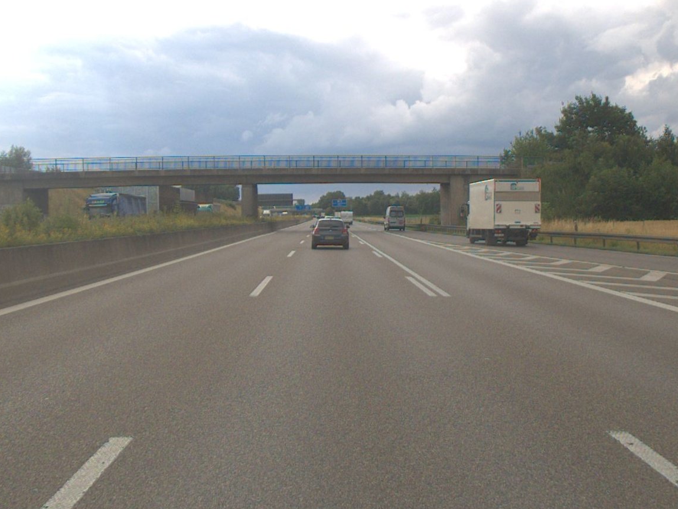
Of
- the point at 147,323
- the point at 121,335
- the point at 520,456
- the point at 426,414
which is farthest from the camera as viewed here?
the point at 147,323

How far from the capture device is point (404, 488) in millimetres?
5486

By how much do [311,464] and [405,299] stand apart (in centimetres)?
1179

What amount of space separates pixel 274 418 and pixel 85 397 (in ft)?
6.30

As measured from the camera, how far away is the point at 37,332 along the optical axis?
12862 millimetres

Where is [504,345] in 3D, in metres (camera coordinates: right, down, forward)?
(1.99, 1.04, 11.50)

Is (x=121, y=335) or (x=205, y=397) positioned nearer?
(x=205, y=397)

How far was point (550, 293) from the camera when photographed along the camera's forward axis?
19119 mm

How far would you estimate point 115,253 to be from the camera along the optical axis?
1025 inches

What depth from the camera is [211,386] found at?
8.69m

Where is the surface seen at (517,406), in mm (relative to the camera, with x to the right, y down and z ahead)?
(1456, 1182, 7834)

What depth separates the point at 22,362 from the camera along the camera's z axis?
10.2 m

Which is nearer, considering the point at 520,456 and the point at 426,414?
the point at 520,456

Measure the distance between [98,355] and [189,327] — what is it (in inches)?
109

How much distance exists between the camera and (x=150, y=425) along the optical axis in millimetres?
7024

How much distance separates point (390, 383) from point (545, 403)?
1566 millimetres

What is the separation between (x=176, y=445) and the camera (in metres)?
6.51

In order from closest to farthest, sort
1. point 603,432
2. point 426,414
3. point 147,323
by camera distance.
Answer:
point 603,432 → point 426,414 → point 147,323

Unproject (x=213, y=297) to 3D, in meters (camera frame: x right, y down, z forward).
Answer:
(-2.41, 0.79, 18.44)

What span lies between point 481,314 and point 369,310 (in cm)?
186

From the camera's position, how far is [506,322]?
14.0m

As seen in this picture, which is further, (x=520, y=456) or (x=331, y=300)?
(x=331, y=300)

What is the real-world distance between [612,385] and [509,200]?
41.5 metres
